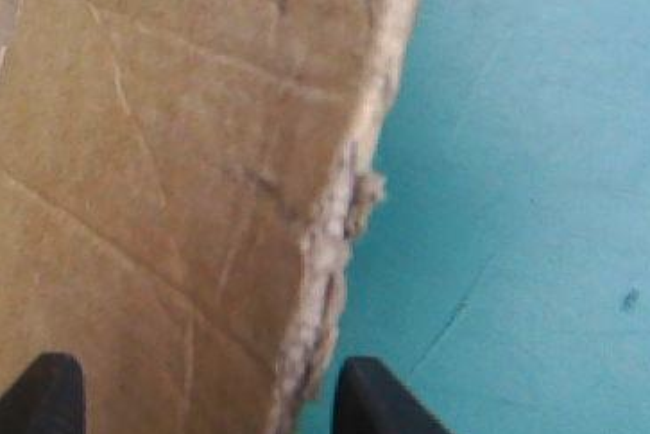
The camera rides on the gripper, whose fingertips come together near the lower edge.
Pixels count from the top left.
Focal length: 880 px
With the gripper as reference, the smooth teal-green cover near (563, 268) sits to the right.
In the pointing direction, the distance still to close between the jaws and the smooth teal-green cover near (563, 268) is 0.088 meters.
